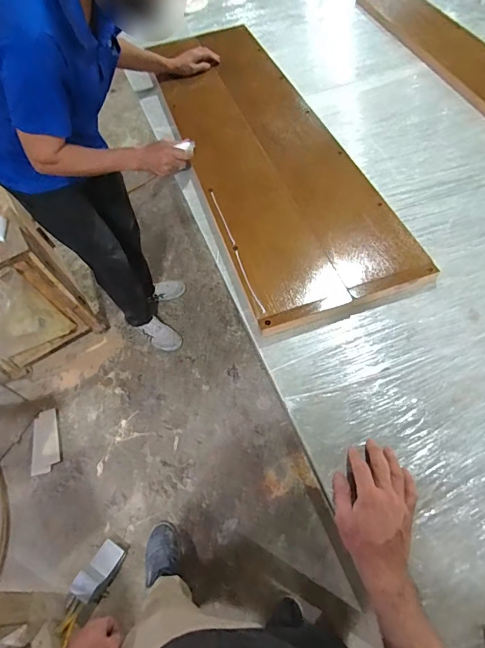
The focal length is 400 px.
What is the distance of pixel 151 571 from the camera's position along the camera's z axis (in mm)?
1199

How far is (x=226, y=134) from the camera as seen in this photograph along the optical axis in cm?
104.0

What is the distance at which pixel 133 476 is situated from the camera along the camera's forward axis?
1.393 metres

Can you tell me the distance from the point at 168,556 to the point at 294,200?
108.9 centimetres

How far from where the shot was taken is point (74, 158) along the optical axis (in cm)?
90.1

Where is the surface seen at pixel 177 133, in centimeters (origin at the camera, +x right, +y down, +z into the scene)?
(-17.5, -51.1, 107.2)

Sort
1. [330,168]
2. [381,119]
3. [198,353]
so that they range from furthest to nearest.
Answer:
[198,353] → [381,119] → [330,168]

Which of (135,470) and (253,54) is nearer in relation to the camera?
(253,54)

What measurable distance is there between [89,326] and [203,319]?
18.54 inches

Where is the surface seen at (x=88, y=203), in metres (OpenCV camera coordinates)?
(-0.465, -0.362, 1.202)

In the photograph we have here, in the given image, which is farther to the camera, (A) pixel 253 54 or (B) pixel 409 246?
(A) pixel 253 54

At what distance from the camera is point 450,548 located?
53.2 centimetres

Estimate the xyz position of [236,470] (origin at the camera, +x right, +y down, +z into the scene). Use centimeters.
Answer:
(-2.2, 51.1, 139.6)

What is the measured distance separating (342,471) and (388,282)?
372 mm

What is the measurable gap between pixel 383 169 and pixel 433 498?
743mm

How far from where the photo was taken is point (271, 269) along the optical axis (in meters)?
0.792

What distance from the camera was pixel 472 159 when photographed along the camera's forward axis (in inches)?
37.81

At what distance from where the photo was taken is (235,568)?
1234mm

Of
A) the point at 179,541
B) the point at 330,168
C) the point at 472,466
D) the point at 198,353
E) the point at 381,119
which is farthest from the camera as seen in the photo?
the point at 198,353

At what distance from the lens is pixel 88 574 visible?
1167 mm

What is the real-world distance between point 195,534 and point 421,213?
45.13 inches

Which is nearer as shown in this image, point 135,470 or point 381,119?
point 381,119

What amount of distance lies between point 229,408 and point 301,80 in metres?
1.126
